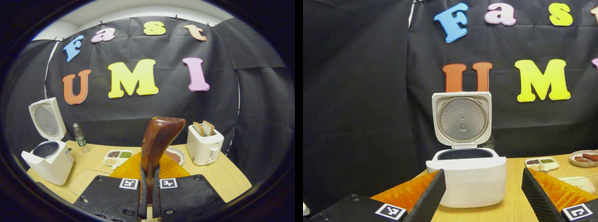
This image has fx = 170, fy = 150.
the surface at <383, 23> camera range (inches) = 33.7
camera proximity the surface at <509, 163> vs the surface at <507, 94> = surface at <509, 163>
depth at the white rice cooker located at <467, 176> (inches) = 14.9
the surface at <417, 89> vs the surface at <385, 140> nearer camera = surface at <385, 140>
depth to the surface at <430, 154> (inches) = 41.5
estimated depth of the surface at <577, 116> (inches) = 30.6
the surface at <507, 94> / the white rice cooker located at <467, 176> distance (inches) = 27.2
est. distance the surface at <577, 116> to the surface at <509, 163> (inches) = 21.2
